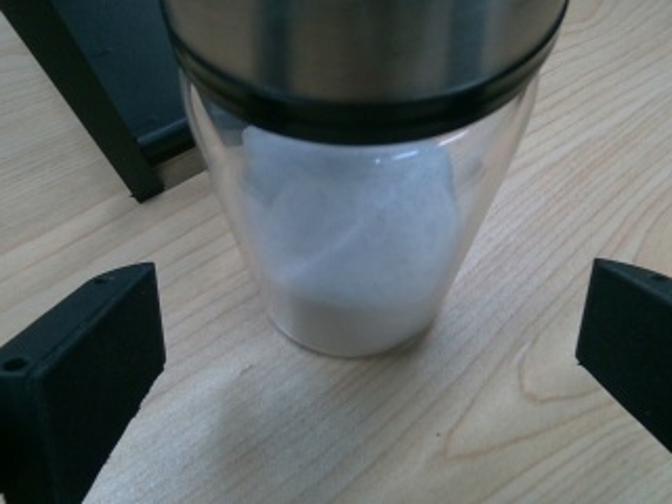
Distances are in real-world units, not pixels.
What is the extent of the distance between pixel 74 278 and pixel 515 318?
11.5 cm

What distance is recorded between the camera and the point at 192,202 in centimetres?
13.1

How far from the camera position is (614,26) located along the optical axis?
0.564 ft

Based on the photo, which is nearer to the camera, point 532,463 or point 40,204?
point 532,463

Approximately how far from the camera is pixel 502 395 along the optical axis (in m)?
0.106

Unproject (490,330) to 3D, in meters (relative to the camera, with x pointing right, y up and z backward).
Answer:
(0.038, -0.019, -0.113)

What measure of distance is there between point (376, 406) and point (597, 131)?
11.2 centimetres

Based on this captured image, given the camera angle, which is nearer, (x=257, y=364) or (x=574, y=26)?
(x=257, y=364)

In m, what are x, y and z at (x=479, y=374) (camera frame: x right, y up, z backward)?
(0.034, -0.029, -0.108)

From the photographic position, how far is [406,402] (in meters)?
0.105

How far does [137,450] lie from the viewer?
99 mm

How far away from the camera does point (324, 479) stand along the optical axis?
97mm

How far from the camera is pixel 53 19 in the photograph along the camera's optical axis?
88mm

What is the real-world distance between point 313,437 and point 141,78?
5.14 inches

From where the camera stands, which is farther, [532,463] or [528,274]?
[528,274]

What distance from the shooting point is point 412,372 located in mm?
108

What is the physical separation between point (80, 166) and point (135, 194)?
0.97 inches

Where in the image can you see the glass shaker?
[360, 211]
